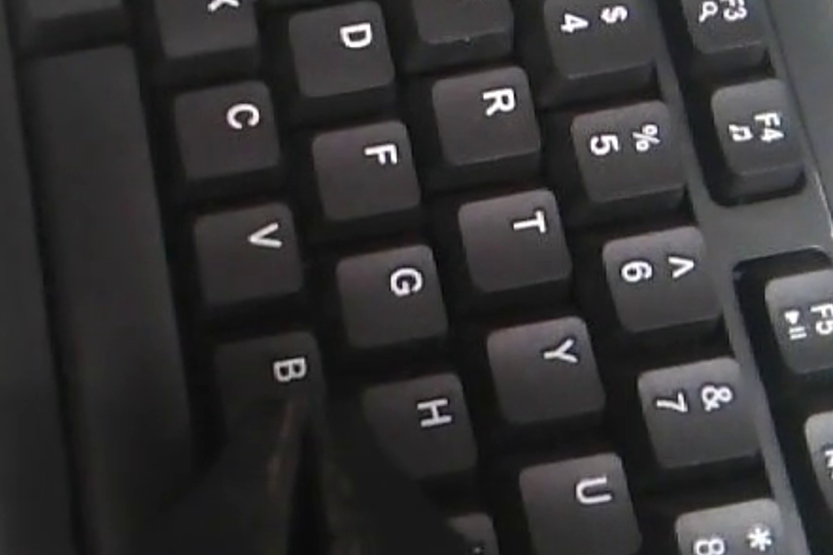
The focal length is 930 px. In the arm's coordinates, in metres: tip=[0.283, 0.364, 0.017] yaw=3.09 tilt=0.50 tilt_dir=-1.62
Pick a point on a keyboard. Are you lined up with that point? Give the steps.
Keyboard: pixel (469, 138)
Spot straight below the gripper: (303, 505)
Error right in the picture ≈ 0.023 m
Error up in the picture ≈ 0.053 m
Picture right, in the arm's axes = (cos(yaw), sin(yaw)) = (cos(3.09), sin(3.09)) = (-0.999, 0.052)
Picture up, in the arm's axes = (-sin(yaw), cos(yaw)) = (-0.052, -0.999)
Move = error right × picture right + error up × picture up = 0.023 × (-0.999, 0.052) + 0.053 × (-0.052, -0.999) = (-0.026, -0.052) m
Target = tip + move = (0.283, 0.364) + (-0.026, -0.052) = (0.257, 0.312) m
Length of the move = √((-0.026)² + (-0.052)²) = 0.058 m
Lined up (within 0.02 m)? 0.058 ≥ 0.02, so no
